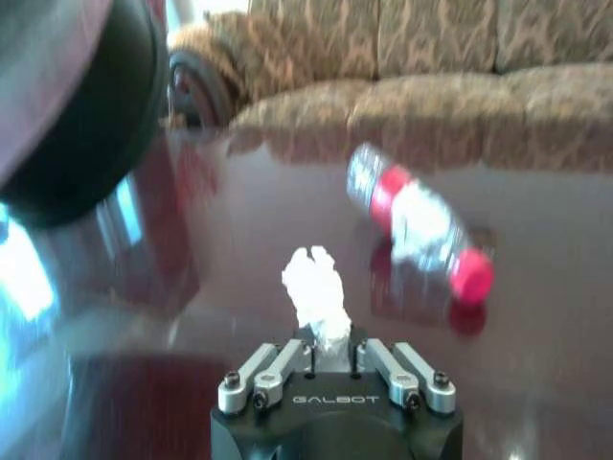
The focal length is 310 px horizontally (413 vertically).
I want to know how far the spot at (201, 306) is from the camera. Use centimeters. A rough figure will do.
Approximately 33 cm.
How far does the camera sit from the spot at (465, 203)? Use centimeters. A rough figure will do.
Approximately 44 cm.
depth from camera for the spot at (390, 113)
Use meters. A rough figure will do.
Approximately 1.09 m.
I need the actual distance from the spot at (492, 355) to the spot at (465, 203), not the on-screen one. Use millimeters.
Approximately 235 mm.
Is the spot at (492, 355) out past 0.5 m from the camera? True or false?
False.
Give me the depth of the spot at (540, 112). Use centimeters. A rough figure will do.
Approximately 94 cm.
